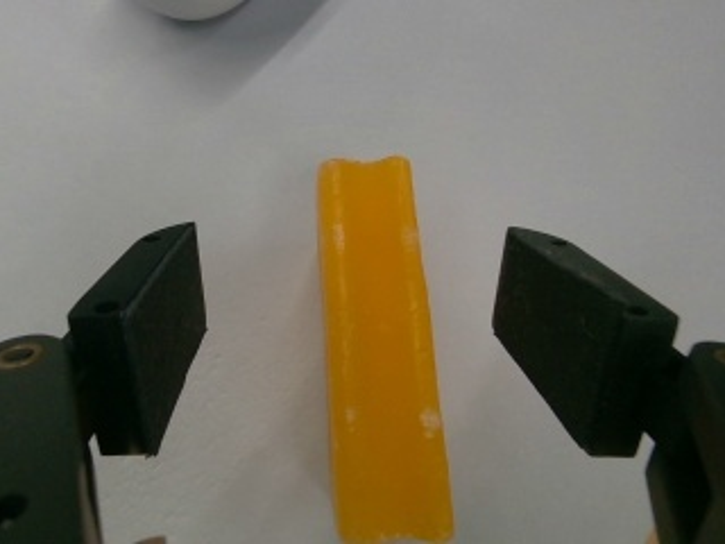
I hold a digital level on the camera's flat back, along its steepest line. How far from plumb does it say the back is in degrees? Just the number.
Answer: 70
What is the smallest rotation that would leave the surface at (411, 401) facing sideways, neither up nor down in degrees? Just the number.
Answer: 88
